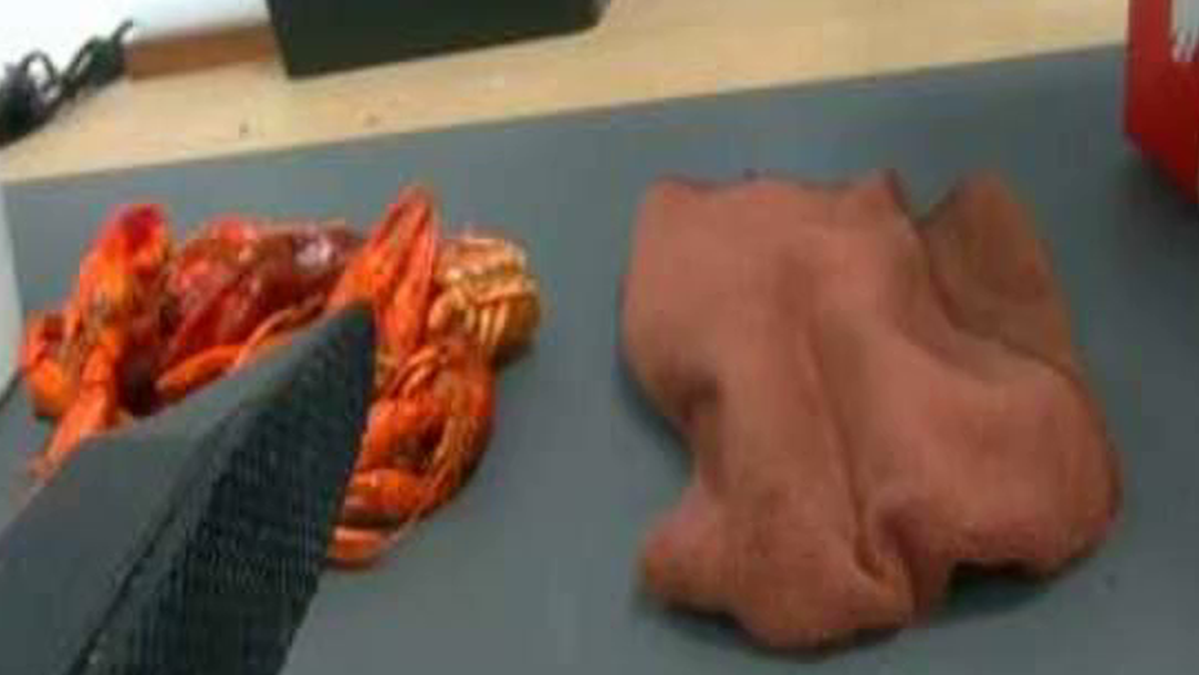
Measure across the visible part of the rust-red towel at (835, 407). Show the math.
Physical size ≈ 12.5 cm
Edges: (666, 423), (1091, 384)
Size in the image = √((1091 − 666)² + (423 − 384)²) = 427 px
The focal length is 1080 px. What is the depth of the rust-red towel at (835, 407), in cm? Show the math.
Depth = focal length × physical size ÷ size in the image = 1080 × 12.5 ÷ 427 = 31.6 cm
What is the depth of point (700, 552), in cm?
26.9
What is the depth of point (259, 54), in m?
0.84
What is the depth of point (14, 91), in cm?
75.5
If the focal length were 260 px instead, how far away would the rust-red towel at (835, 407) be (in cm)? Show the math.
Depth = focal length × physical size ÷ size in the image = 260 × 12.5 ÷ 427 = 7.6 cm
